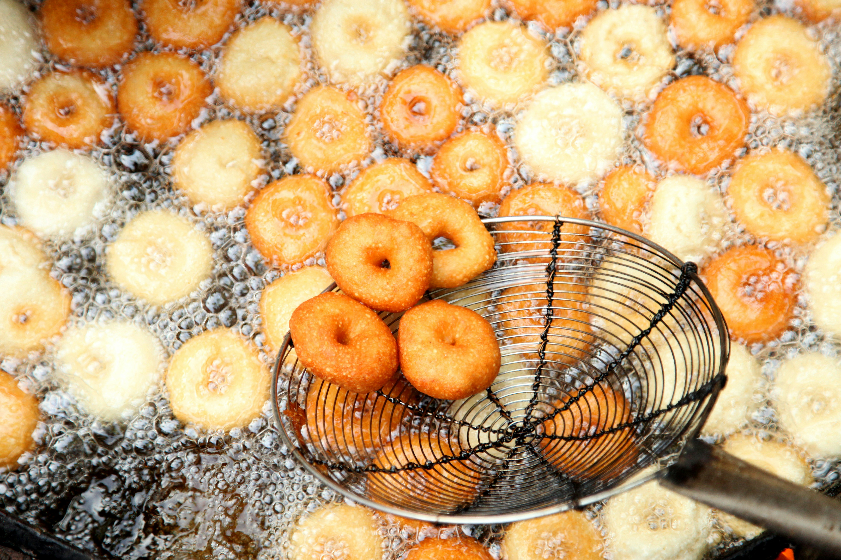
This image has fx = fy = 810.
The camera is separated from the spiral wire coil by 37.8 cm.
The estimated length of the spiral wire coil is 20.0 cm.
